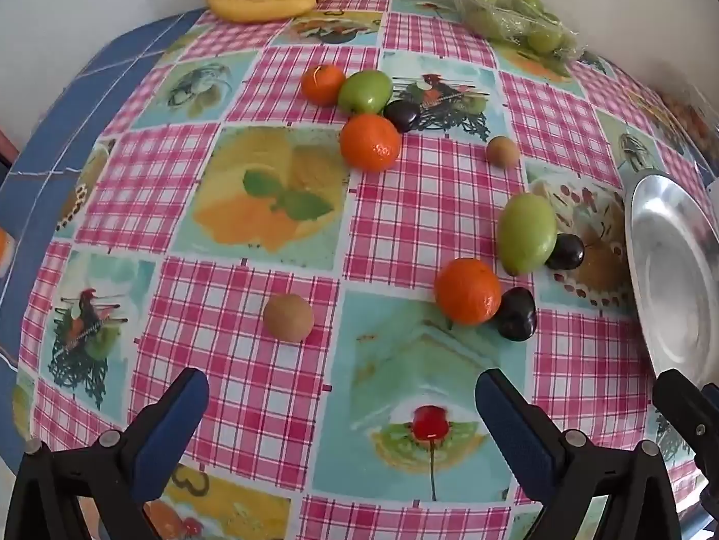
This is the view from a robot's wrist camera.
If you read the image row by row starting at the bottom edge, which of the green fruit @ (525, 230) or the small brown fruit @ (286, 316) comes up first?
the small brown fruit
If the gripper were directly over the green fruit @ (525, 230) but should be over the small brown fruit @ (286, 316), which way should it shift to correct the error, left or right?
left
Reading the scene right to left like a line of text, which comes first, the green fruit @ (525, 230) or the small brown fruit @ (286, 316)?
the green fruit
